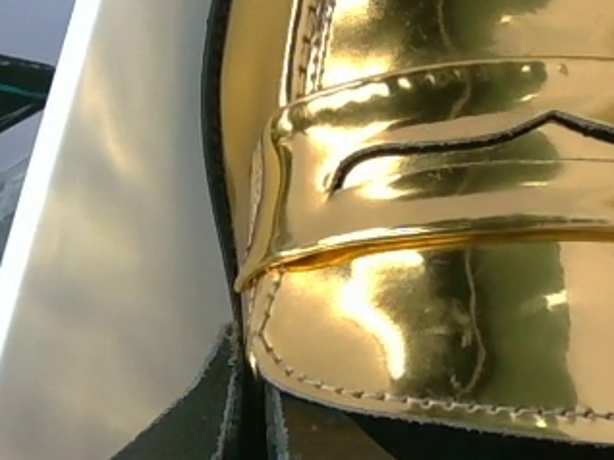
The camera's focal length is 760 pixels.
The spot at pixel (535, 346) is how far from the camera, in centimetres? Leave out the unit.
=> 9.4
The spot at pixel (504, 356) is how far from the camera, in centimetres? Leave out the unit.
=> 9.4
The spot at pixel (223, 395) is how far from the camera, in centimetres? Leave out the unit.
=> 10.4
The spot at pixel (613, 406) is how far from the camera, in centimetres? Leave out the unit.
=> 9.2
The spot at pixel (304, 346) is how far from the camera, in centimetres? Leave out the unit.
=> 10.4
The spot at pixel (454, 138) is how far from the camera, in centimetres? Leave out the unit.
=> 11.0
